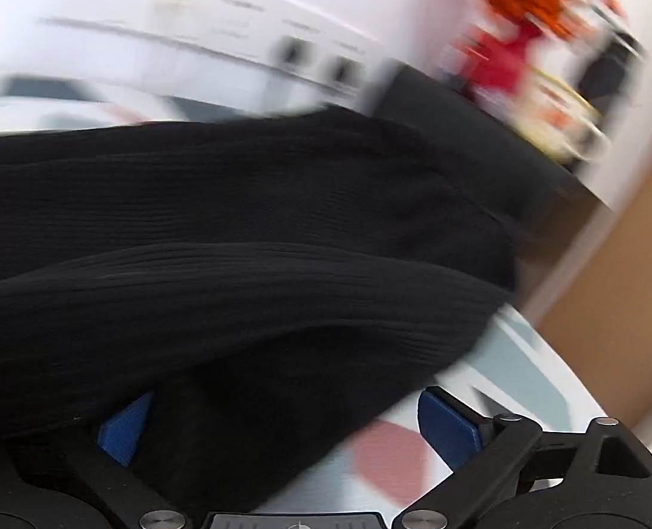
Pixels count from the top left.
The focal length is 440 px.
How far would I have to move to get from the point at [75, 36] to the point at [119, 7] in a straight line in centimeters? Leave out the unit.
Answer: 5.9
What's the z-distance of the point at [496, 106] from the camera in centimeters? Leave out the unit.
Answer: 56.3
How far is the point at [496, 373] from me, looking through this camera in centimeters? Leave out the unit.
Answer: 30.8
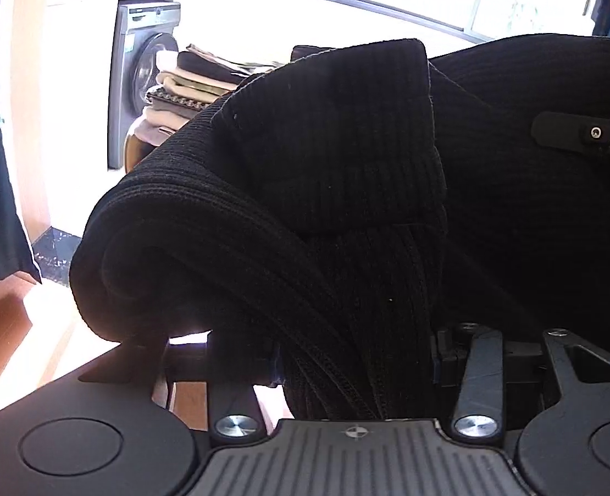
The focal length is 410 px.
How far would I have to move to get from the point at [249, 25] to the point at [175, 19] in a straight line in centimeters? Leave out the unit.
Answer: 45.2
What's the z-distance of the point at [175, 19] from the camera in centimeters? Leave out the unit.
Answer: 205.2
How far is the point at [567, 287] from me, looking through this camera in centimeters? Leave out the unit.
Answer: 14.0
